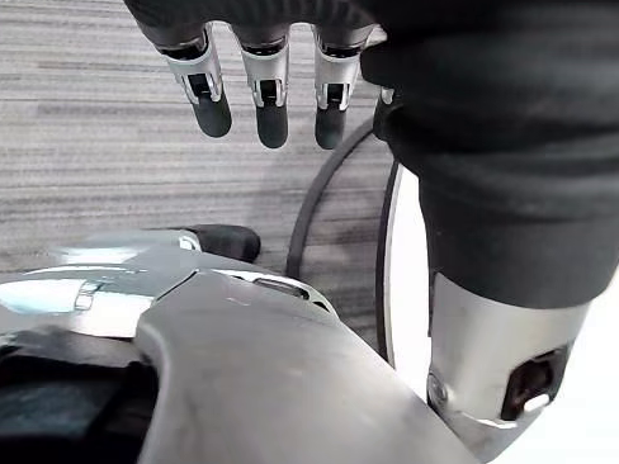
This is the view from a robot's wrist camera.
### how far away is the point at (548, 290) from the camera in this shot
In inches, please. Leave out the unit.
2.5

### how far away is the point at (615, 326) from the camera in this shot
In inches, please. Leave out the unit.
11.3

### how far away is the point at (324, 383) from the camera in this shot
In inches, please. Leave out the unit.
3.6

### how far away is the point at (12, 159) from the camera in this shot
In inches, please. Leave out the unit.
21.1

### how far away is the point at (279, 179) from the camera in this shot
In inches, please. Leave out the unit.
24.0

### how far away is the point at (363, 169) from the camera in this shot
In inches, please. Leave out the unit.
25.3

